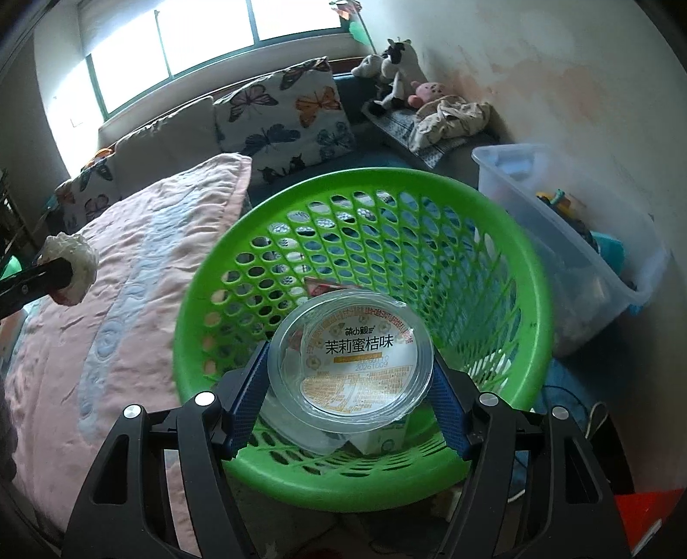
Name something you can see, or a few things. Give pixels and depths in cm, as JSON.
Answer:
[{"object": "green basket", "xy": [529, 275], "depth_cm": 13.8}, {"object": "plastic cup", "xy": [350, 354], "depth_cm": 12.0}]

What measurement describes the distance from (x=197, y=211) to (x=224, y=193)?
0.052 m

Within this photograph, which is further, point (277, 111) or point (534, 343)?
point (277, 111)

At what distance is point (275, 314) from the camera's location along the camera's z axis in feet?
0.943

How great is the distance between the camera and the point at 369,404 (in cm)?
9.7

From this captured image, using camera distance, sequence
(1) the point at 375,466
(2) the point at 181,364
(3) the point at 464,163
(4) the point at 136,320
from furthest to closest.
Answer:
(3) the point at 464,163 > (4) the point at 136,320 > (2) the point at 181,364 > (1) the point at 375,466

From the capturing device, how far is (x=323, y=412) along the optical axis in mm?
98

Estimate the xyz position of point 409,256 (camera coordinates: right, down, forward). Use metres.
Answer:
(0.074, -0.025, 0.292)

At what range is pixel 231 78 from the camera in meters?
1.335

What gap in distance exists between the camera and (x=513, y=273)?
157mm

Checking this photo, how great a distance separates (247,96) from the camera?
888 mm

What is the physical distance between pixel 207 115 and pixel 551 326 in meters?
1.285

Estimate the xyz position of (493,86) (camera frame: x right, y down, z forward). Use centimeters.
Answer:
(49.4, -63.6, 60.1)

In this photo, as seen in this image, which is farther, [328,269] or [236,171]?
[236,171]

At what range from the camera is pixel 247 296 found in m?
0.256

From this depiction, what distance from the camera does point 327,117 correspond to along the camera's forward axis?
1016 millimetres

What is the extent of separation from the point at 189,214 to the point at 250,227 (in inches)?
6.59

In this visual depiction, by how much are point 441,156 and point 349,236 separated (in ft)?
1.998
